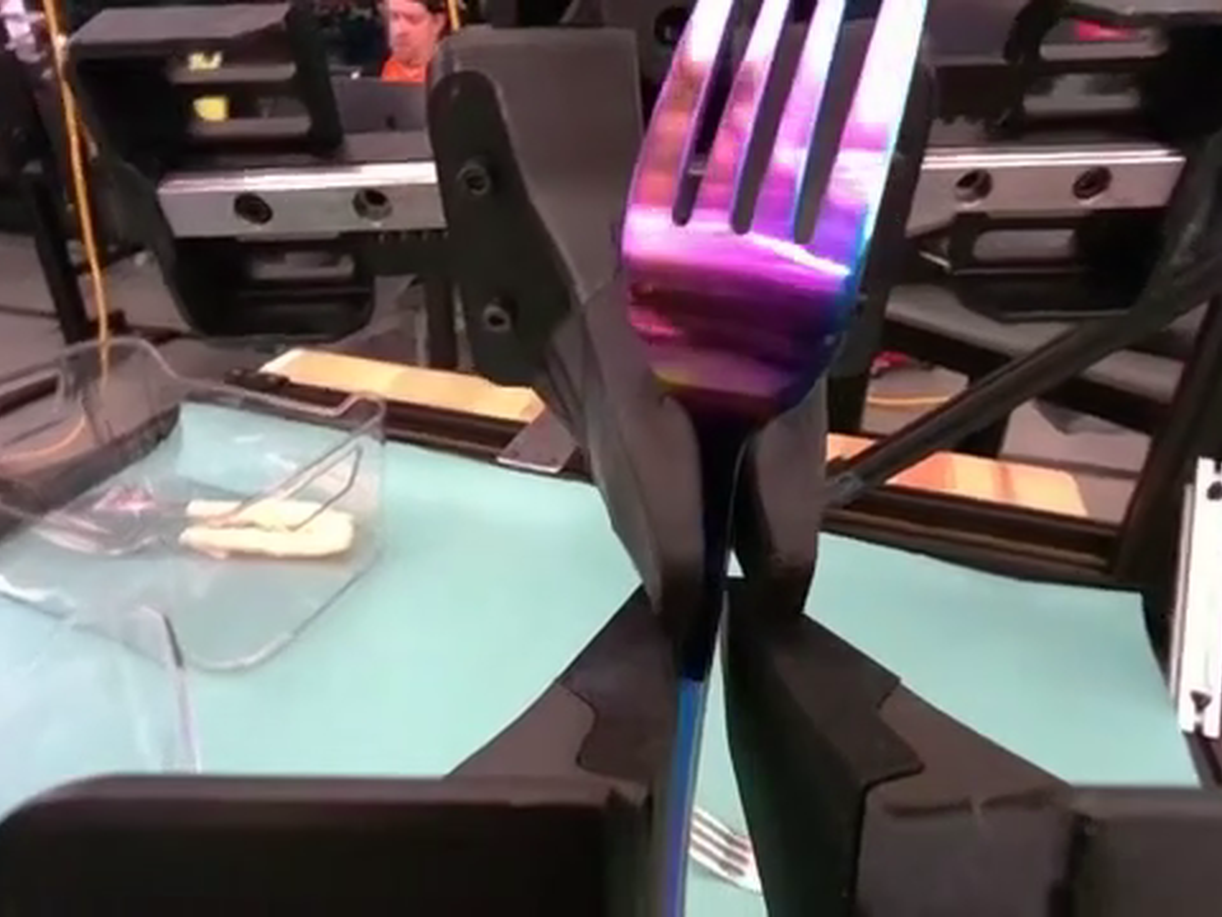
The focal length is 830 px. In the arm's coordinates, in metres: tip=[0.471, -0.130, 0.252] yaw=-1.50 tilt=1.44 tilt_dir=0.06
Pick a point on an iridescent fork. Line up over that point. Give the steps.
Iridescent fork: at (777, 255)
Going straight down, the gripper lands at: (694, 611)
Gap right in the image ~ 0.003 m
Gap up in the image ~ -0.006 m (measured parallel to the ground, though from here the point appears above the landing spot)
Image right, in the arm's axes = (cos(yaw), sin(yaw)) = (cos(-1.50), sin(-1.50)) = (0.071, -0.997)
Image up, in the arm's axes = (-sin(yaw), cos(yaw)) = (0.997, 0.071)
Move = gap right * image right + gap up * image up = 0.003 * (0.071, -0.997) + (-0.006) * (0.997, 0.071) = (-0.006, -0.003) m
New position = tip + move = (0.471, -0.130) + (-0.006, -0.003) = (0.465, -0.133) m
Length of the move = sqrt((-0.006)**2 + (-0.003)**2) = 0.007 m
Lined up to begin with (within 0.02 m)? 0.007 < 0.02, so yes
